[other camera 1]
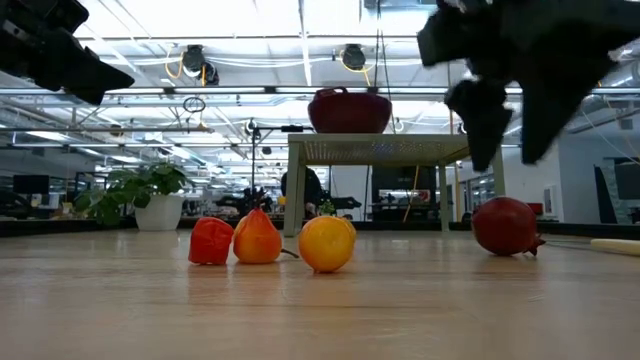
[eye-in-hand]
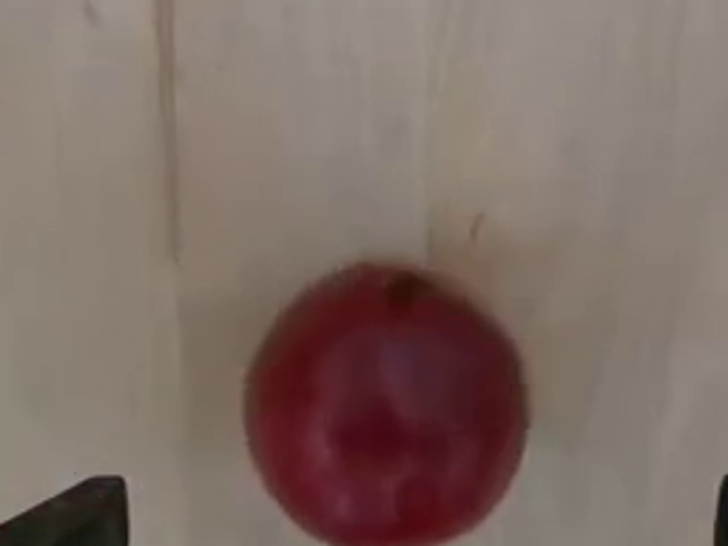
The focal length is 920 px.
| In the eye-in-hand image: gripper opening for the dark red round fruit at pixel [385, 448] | 1.9 in |
